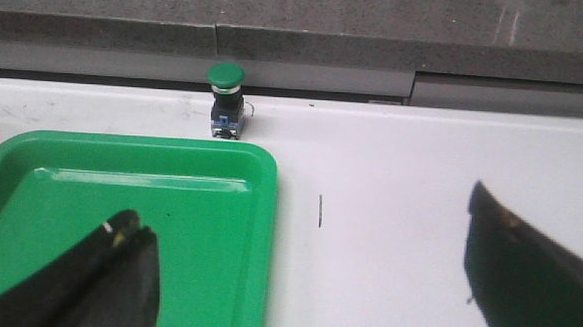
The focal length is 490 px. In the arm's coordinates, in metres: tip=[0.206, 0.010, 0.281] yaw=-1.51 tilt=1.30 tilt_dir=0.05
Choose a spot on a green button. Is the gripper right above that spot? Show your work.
Green button: pixel (226, 101)
Spot straight below the gripper: below the picture
Gap right in the picture ≈ -0.075 m
Gap up in the picture ≈ 0.331 m
Picture right, in the arm's axes = (cos(yaw), sin(yaw)) = (cos(-1.51), sin(-1.51)) = (0.061, -0.998)
Picture up, in the arm's axes = (-sin(yaw), cos(yaw)) = (0.998, 0.061)
Move = gap right × picture right + gap up × picture up = -0.075 × (0.061, -0.998) + 0.331 × (0.998, 0.061) = (0.326, 0.095) m
Target = tip + move = (0.206, 0.010) + (0.326, 0.095) = (0.532, 0.105) m
Distance to move = √(0.326² + 0.095²) = 0.340 m
Lined up (within 0.02 m)? 0.340 ≥ 0.02, so no
